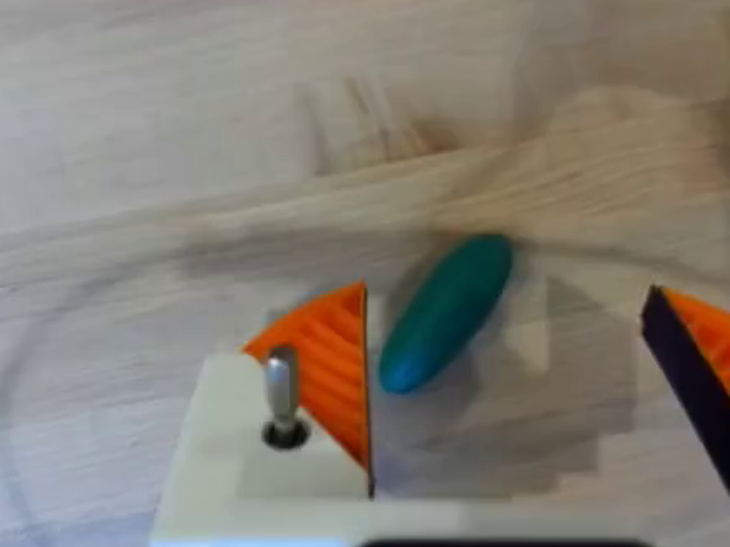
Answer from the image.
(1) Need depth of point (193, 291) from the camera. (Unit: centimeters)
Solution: 29.7 centimeters
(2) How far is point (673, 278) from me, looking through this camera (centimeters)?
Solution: 31.0 centimeters
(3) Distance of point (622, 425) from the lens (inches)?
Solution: 12.0 inches
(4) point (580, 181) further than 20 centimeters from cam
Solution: Yes
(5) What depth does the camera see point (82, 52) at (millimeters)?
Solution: 300 millimeters
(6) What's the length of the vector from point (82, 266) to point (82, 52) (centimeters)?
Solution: 10.5 centimeters
